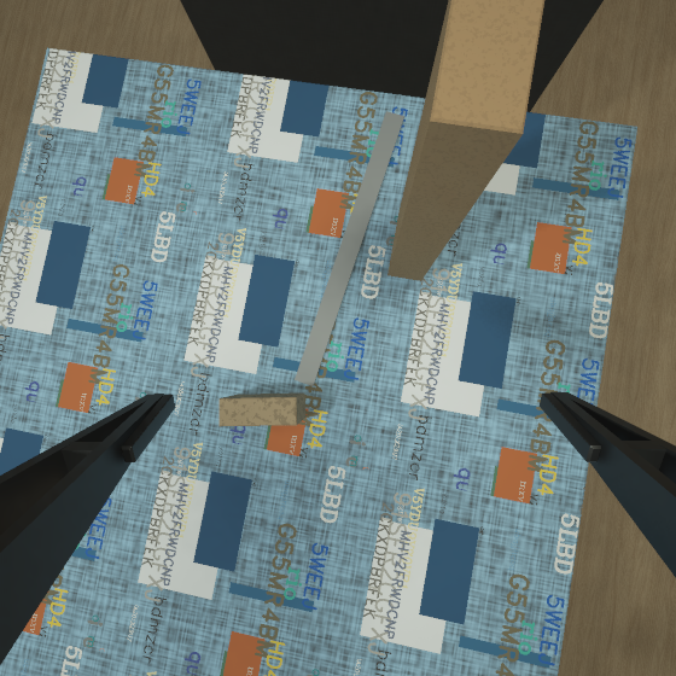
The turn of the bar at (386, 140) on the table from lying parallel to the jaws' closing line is 71 deg.
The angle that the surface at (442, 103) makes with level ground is 2 deg.
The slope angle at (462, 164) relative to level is 90 deg.
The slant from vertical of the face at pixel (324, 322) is 90 deg.
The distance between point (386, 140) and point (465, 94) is 232 millimeters.
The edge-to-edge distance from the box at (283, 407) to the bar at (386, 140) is 7 millimeters.
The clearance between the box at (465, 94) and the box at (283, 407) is 119 millimeters.
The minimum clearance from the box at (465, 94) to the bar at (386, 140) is 21 millimeters.
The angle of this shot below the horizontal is 85 deg.
